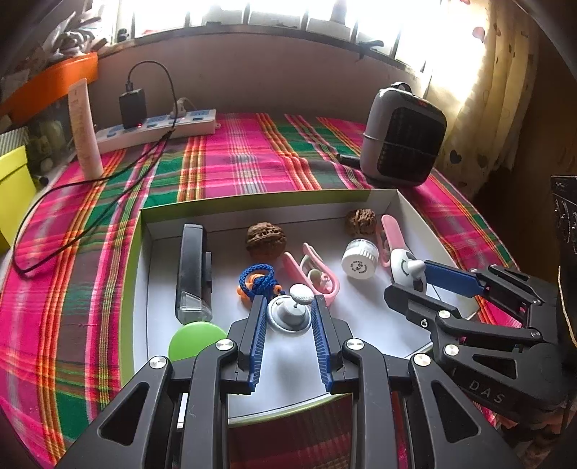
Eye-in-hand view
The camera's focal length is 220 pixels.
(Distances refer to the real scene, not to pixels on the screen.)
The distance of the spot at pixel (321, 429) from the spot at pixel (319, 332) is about 7.2 cm.
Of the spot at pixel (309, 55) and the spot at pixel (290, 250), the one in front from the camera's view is the spot at pixel (290, 250).
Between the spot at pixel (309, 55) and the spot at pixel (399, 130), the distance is 37.1 cm.
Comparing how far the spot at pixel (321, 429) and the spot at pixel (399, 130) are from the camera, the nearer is the spot at pixel (321, 429).
